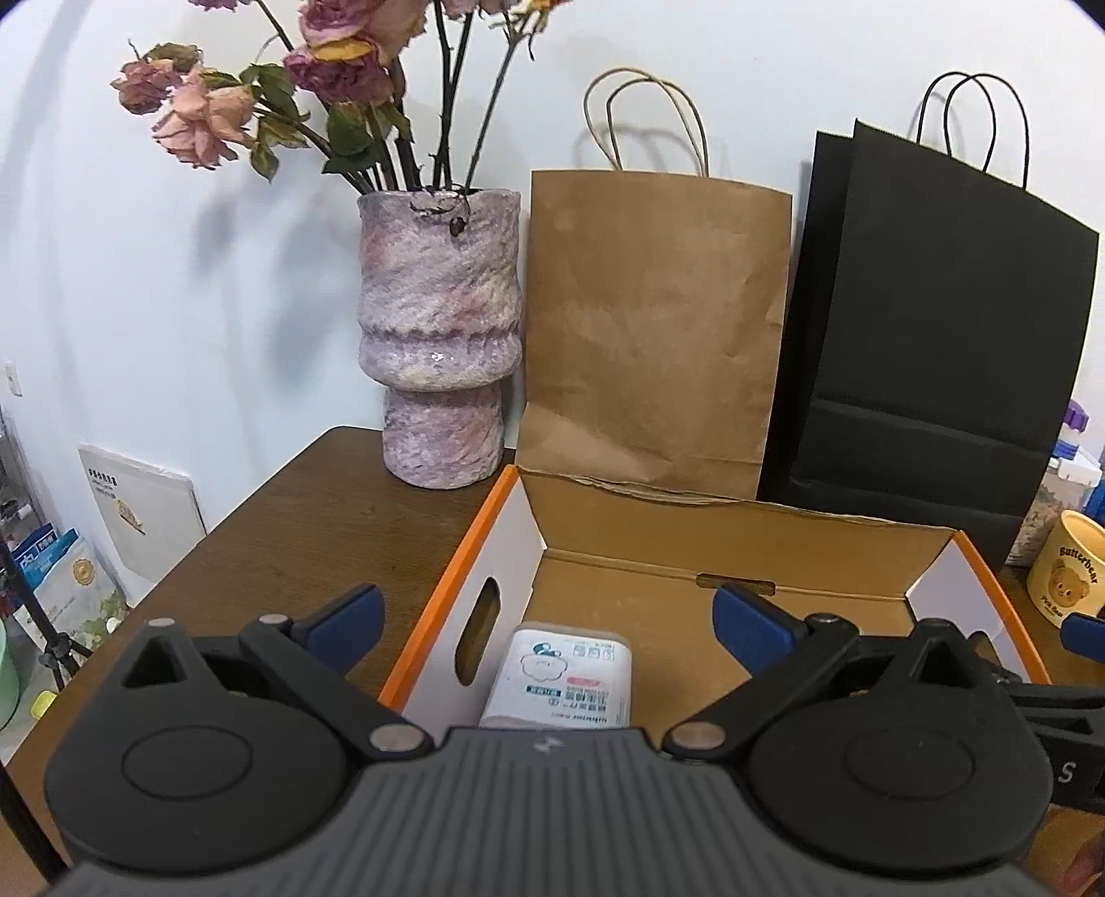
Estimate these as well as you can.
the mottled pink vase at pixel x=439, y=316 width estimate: 12.6 centimeters
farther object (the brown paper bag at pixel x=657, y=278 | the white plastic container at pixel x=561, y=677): the brown paper bag
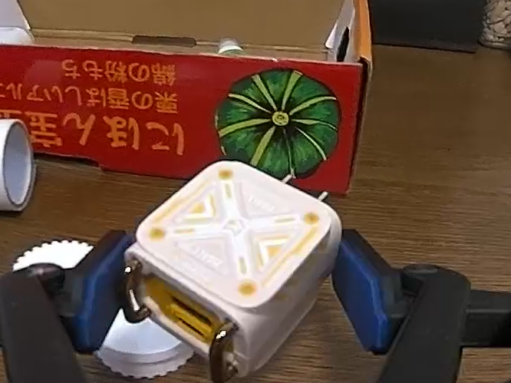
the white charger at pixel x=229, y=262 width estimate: 4.2 centimeters
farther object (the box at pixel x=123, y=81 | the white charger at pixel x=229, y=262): the box
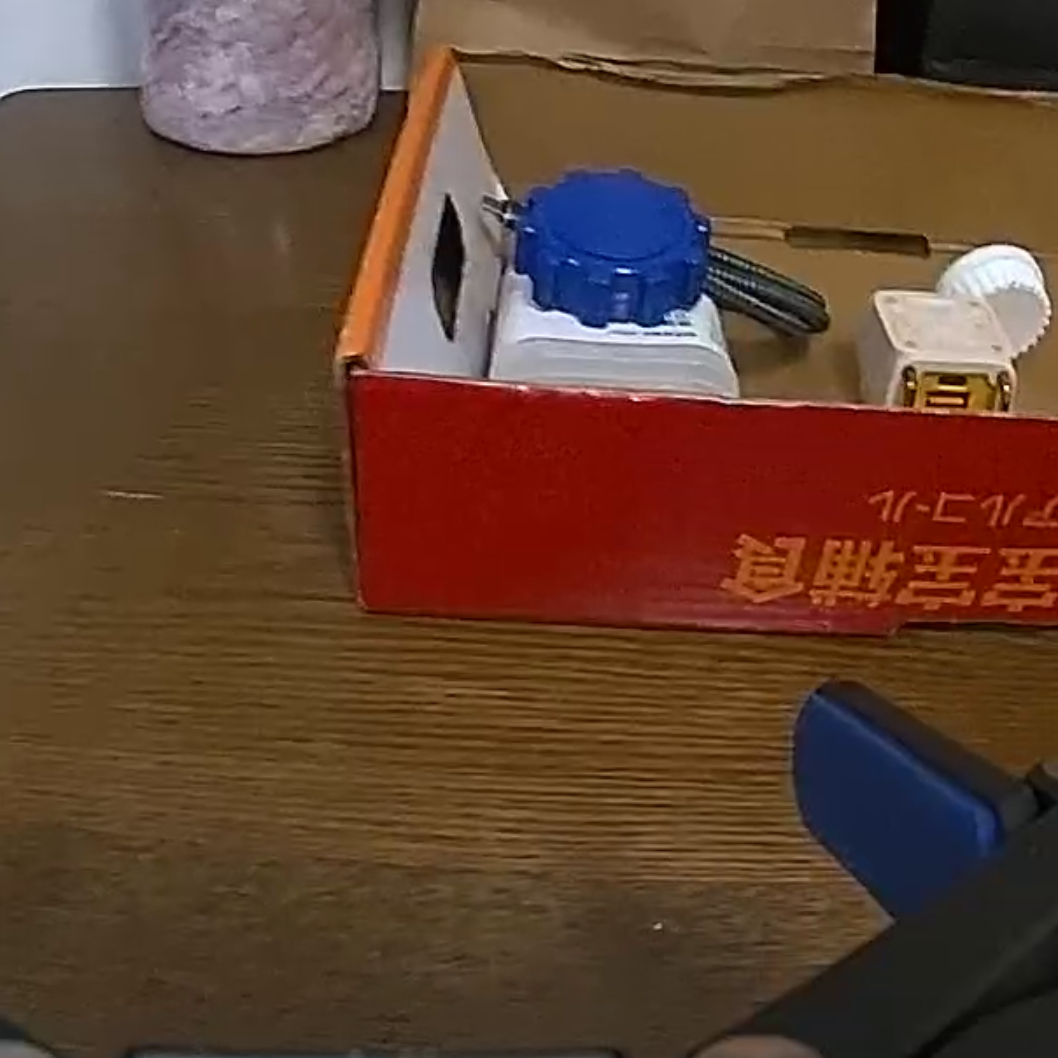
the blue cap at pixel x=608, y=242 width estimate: 5.2 centimeters
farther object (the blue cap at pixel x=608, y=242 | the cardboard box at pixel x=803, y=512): the blue cap
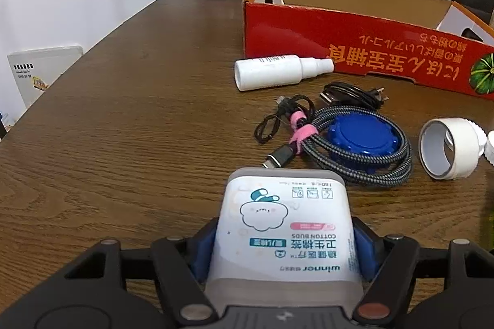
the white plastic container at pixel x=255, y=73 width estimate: 2.8 centimeters
